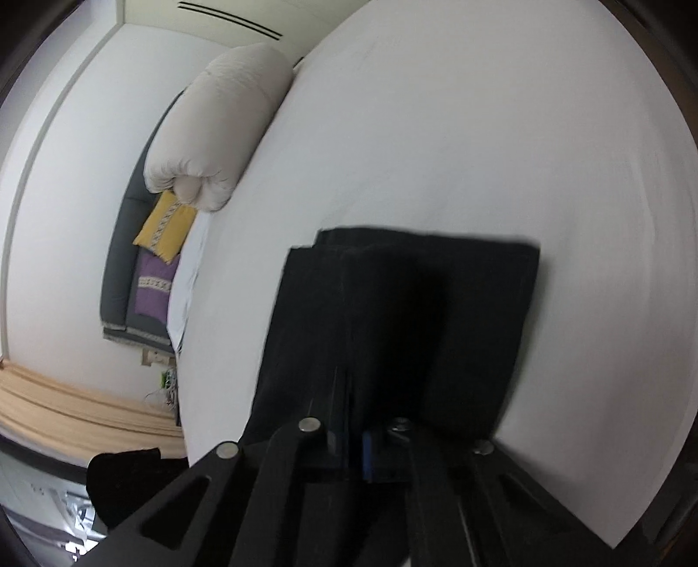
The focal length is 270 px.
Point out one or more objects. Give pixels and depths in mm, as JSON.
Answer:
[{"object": "purple cushion", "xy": [154, 287], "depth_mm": 1157}, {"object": "sheet", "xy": [480, 130], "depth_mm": 108}, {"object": "yellow cushion", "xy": [163, 227], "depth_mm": 1136}]

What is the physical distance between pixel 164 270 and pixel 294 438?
1464 mm

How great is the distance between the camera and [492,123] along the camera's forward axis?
0.102 m

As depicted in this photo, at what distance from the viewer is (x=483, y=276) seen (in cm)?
9.8

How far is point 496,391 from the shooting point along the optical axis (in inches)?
3.43

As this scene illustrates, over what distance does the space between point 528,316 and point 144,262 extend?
5.336 feet

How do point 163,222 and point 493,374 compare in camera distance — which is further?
point 163,222

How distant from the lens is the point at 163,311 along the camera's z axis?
119.9 centimetres

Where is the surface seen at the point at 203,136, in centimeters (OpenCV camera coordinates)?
(-37.6, -43.0, 53.5)

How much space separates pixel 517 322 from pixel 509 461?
5.1cm

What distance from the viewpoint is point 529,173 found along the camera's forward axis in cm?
8.6

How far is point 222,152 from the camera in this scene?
0.571m

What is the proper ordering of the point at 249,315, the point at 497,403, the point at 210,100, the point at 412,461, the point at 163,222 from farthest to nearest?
the point at 163,222 → the point at 210,100 → the point at 249,315 → the point at 497,403 → the point at 412,461

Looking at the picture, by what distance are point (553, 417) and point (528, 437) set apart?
0.039 ft

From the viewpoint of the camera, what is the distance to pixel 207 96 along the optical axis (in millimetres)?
508

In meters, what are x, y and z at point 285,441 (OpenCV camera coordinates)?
(-0.018, 0.042, 0.070)

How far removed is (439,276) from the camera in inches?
4.31

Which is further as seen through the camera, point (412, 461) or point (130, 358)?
point (130, 358)
